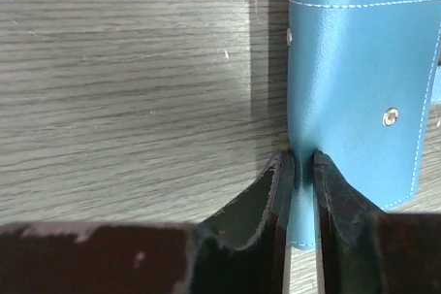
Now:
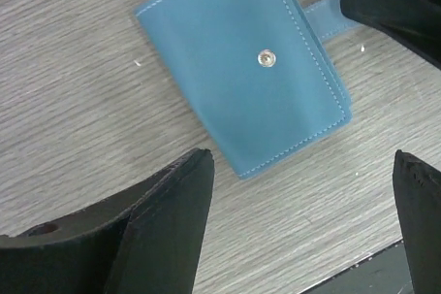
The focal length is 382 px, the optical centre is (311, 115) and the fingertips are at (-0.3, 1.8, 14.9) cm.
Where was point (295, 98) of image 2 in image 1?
[388, 167]
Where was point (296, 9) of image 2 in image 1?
[433, 75]
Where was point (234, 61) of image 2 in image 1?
[363, 105]
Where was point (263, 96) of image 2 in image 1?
[364, 156]
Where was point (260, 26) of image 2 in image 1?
[402, 81]
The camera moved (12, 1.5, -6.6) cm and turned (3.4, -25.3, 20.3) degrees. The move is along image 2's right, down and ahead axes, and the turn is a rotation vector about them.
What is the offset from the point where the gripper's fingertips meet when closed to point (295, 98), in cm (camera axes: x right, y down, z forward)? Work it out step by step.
In image 1: (388, 167)
Lens distortion: small
Without the rotation = (388, 167) rotated by (-3.4, 25.3, -20.3) degrees = (617, 133)
Disparity in x = 617 - 295 = 322 px
Pixels from centre = 617 - 311 = 306 px
Depth = (focal length · move right - pixels from centre · move ahead) / disparity = (382 · 12 - 306 · (-6.6)) / 322 = (4584 - (-2019.6)) / 322 = 6603.6 / 322 = 20.5 cm
Right of the camera = (x - centre x) · depth / focal length = (295 - 311) · 20.5 / 382 = -0.9 cm
Down from the camera = (y - centre y) · depth / focal length = (98 - 115) · 20.5 / 382 = -0.9 cm
Offset = (right, down, depth) - fingertips = (-0.9, -0.9, 20.5) - (-0.3, 1.8, 14.9) = (-0.6, -2.7, 5.6) cm
Is that point where the fingertips would close? no
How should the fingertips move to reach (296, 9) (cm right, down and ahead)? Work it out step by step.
In image 1: (433, 75)
Lens distortion: small
Without the rotation = (433, 75) rotated by (-3.4, 25.3, -20.3) degrees = (633, 4)
Disparity in x = 633 - 296 = 337 px
Pixels from centre = 633 - 311 = 322 px
Depth = (focal length · move right - pixels from centre · move ahead) / disparity = (382 · 12 - 322 · (-6.6)) / 337 = (4584 - (-2125.2)) / 337 = 6709.2 / 337 = 19.9 cm
Right of the camera = (x - centre x) · depth / focal length = (296 - 311) · 19.9 / 382 = -0.8 cm
Down from the camera = (y - centre y) · depth / focal length = (9 - 115) · 19.9 / 382 = -5.5 cm
Offset = (right, down, depth) - fingertips = (-0.8, -5.5, 19.9) - (-0.3, 1.8, 14.9) = (-0.5, -7.3, 5.0) cm
Is that point where the fingertips would close? no
